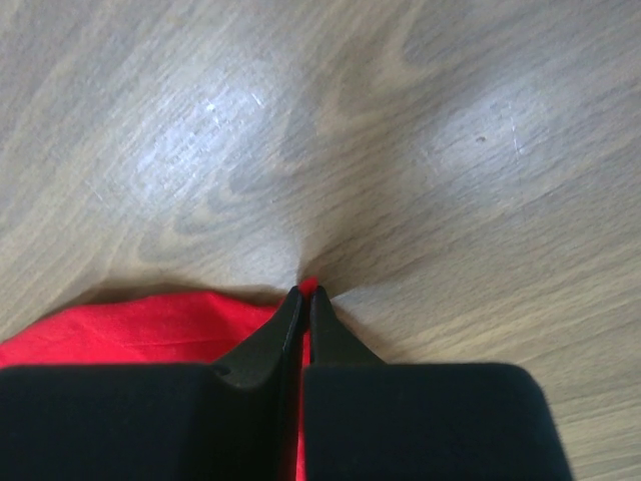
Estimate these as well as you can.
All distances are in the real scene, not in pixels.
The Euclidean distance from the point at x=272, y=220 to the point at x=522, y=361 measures 114 mm.
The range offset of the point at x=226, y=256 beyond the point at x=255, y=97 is 32 mm.
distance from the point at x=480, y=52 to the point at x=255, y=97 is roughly 62 mm
